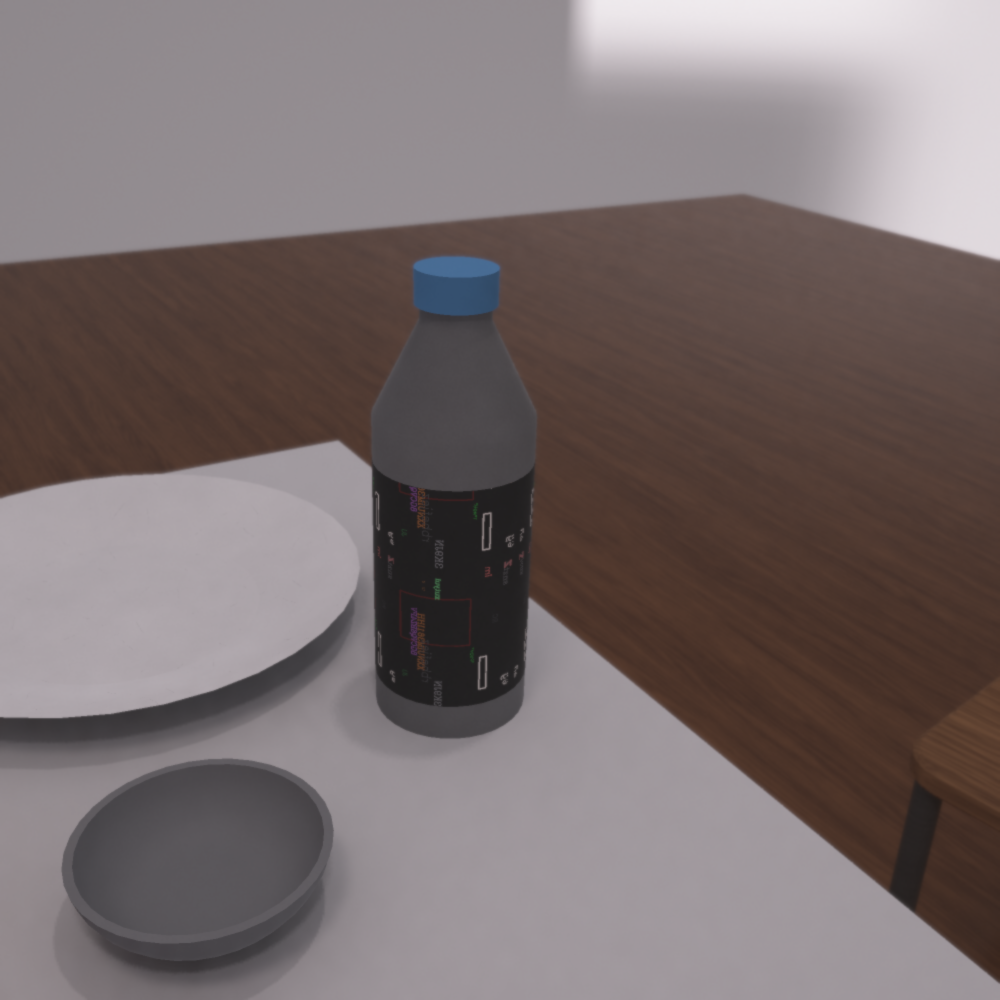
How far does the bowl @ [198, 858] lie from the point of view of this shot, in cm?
37.7 cm

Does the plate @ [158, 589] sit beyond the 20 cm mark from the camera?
yes

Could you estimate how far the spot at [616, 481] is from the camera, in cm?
271.4 cm

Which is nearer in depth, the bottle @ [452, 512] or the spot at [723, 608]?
the bottle @ [452, 512]

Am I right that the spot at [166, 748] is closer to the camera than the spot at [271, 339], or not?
yes

